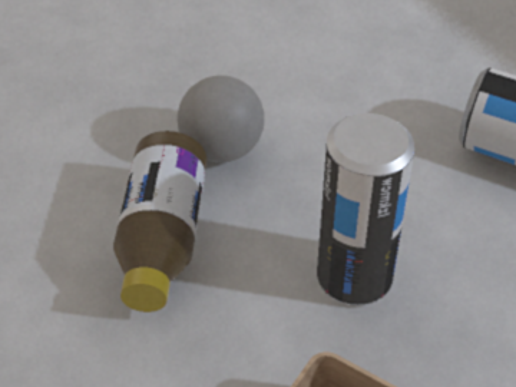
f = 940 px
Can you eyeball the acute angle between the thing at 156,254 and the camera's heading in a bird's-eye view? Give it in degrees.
4

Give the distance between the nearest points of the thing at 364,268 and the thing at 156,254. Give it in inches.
3.3

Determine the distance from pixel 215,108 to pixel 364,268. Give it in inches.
6.6

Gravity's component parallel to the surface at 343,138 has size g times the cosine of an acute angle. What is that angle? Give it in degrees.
90

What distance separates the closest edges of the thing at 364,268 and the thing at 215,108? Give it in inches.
3.9

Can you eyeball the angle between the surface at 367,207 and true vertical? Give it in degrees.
0

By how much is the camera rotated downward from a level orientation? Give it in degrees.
47

